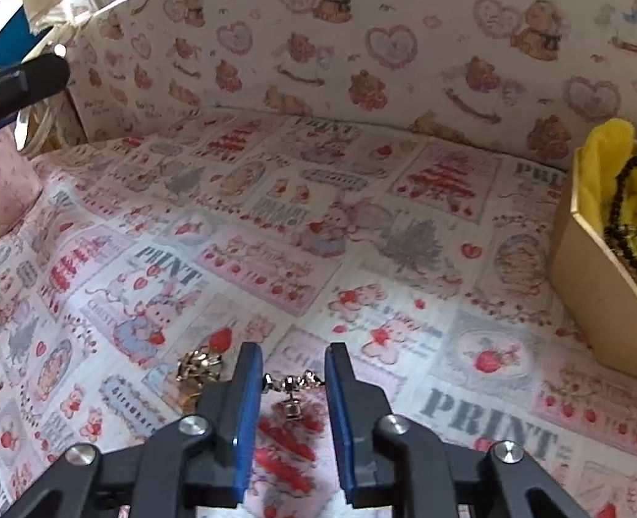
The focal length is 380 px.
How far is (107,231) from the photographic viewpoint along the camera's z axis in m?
0.228

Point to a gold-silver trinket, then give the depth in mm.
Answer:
(198,367), 143 mm

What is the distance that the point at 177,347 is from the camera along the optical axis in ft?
0.512

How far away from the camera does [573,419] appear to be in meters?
0.105

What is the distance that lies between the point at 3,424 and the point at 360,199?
239mm

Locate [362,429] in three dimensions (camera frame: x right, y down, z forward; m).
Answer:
(0.011, 0.039, 0.079)

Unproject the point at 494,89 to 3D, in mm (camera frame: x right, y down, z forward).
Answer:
(109, -103, 196)

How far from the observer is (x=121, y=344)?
0.518ft

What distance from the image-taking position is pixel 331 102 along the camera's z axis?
270mm

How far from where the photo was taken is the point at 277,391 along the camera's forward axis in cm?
13.6

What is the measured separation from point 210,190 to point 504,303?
18.8 centimetres

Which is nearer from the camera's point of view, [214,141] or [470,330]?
[470,330]

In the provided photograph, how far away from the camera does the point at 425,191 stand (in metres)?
0.200

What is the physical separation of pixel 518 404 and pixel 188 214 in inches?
7.92

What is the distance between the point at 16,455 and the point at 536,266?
0.269m

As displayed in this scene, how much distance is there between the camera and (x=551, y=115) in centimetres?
18.5

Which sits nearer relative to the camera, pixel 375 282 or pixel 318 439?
pixel 318 439

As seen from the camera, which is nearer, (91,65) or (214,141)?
(214,141)
